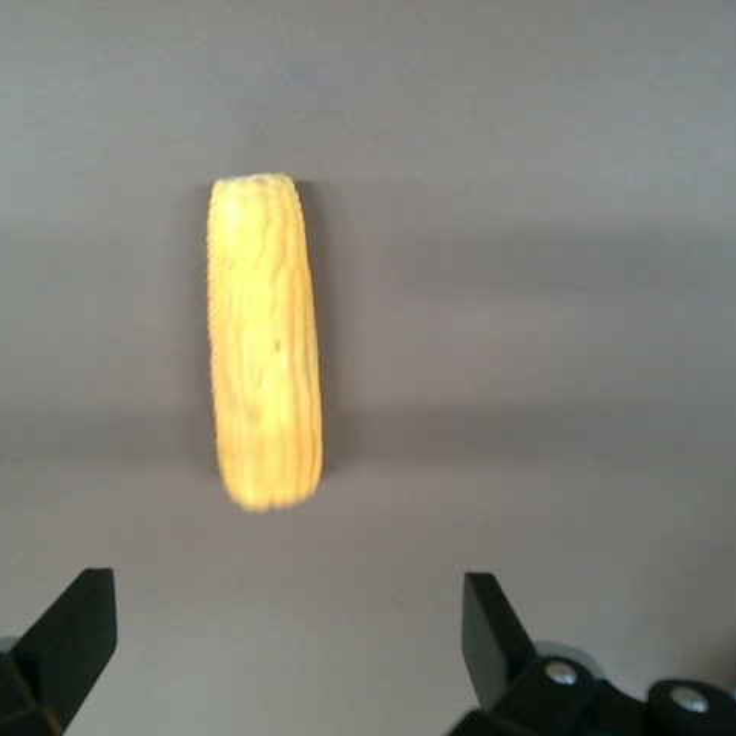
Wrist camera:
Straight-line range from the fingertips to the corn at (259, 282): 13.1 cm.
